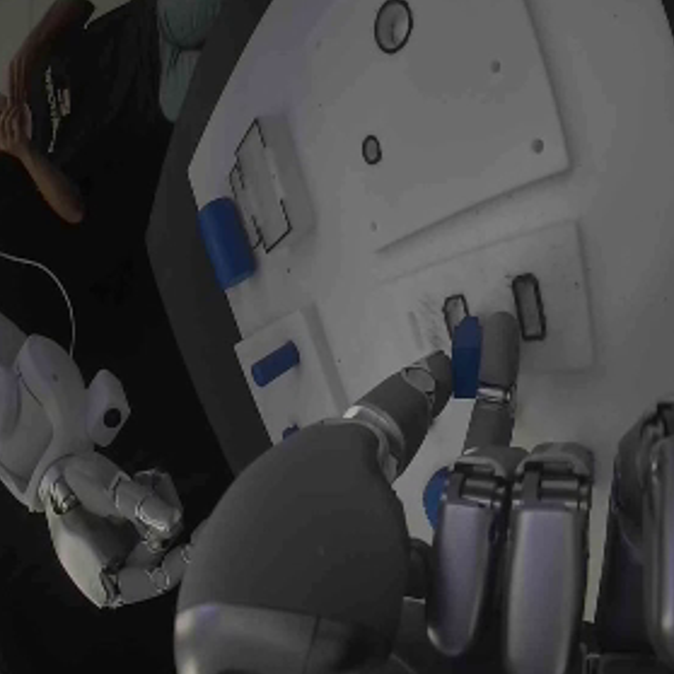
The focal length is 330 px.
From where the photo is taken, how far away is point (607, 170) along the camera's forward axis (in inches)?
3.60

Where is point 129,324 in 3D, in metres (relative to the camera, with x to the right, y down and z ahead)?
(-0.696, -0.057, 1.028)

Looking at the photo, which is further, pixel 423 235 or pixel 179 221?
pixel 179 221

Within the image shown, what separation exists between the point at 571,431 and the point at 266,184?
0.711 feet

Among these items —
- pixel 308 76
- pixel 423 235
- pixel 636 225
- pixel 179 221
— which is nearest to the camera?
pixel 636 225

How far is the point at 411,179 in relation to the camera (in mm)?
150

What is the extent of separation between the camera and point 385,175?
160mm

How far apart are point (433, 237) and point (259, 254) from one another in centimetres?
17.0

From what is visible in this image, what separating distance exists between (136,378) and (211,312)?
2.627ft

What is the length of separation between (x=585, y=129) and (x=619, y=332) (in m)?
0.066

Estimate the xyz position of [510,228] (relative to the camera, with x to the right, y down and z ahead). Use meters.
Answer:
(0.072, -0.040, 0.127)

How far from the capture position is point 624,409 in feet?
0.342

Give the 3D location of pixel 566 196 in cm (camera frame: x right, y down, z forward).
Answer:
(8.5, -4.8, 10.6)

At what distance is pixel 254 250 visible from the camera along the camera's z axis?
11.35 inches

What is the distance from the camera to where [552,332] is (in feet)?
0.387

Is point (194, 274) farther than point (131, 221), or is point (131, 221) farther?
point (131, 221)

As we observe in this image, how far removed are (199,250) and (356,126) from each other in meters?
0.291

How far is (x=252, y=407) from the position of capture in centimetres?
42.5

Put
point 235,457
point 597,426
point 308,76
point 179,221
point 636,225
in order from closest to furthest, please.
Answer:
point 636,225 → point 597,426 → point 308,76 → point 179,221 → point 235,457

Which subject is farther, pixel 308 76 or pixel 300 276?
pixel 300 276

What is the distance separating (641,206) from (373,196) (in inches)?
4.88

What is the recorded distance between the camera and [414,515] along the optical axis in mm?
236

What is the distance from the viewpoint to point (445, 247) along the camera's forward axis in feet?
0.507
